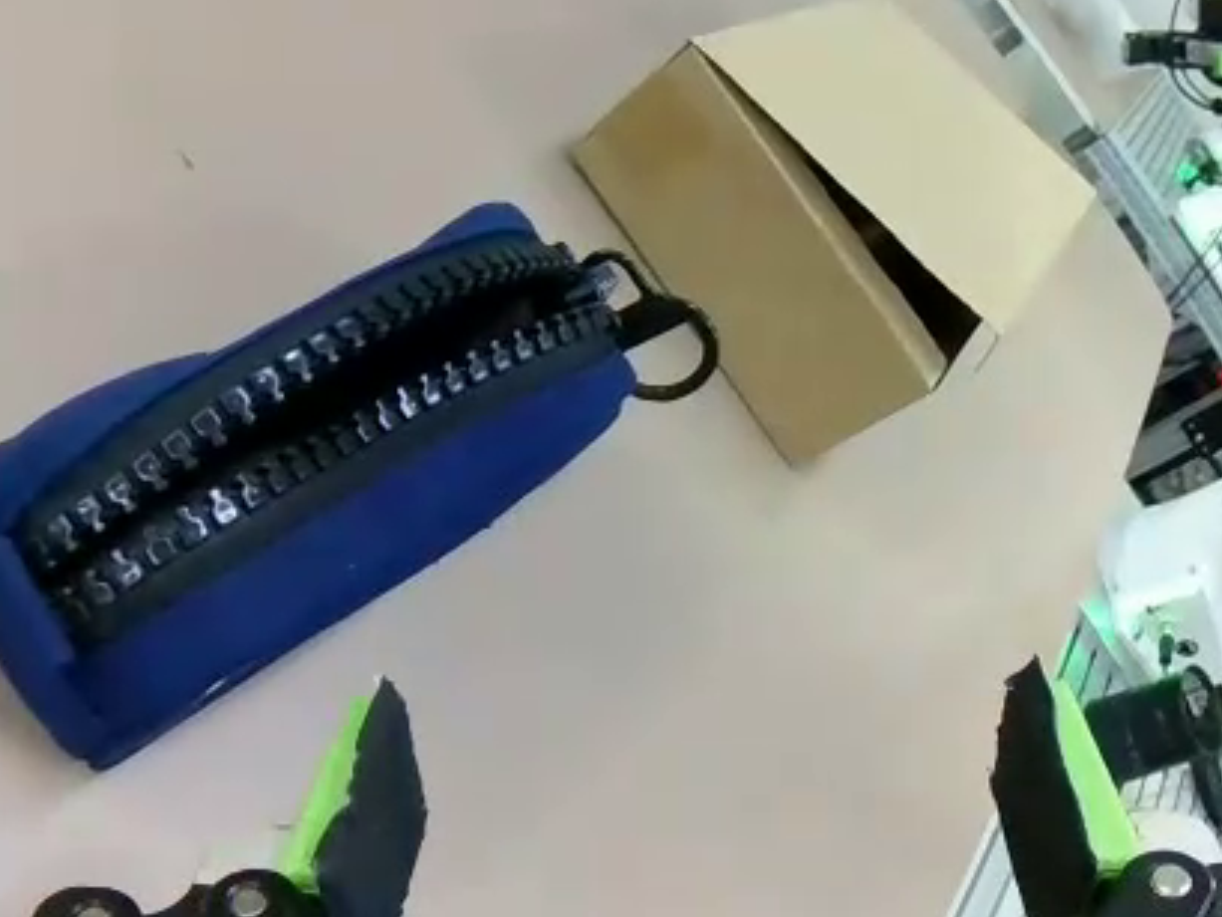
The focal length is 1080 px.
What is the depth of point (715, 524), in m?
0.453
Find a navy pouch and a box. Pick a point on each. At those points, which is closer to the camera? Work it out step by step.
Navy pouch: pixel (207, 509), depth ≈ 22.7 cm
Box: pixel (811, 174), depth ≈ 45.0 cm
Compare the depths: 22.7 < 45.0
Closer to the camera: navy pouch
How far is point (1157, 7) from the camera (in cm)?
292.3
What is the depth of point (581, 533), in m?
0.403
